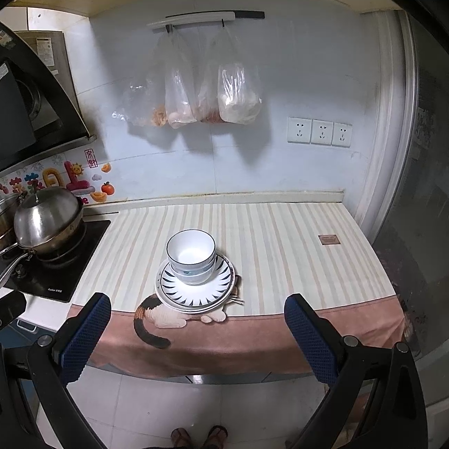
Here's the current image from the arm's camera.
What gripper opening do I need for the bowl at x=191, y=249? Give it in cm.
Answer:
11.5
Straight-line distance, the bowl at x=191, y=249 to the wall socket plate at x=322, y=129? Give it in cm.
Answer:
61.1
What distance is the wall socket plate at x=322, y=129 from the camera at? Give it in cm.
Answer:
58.7
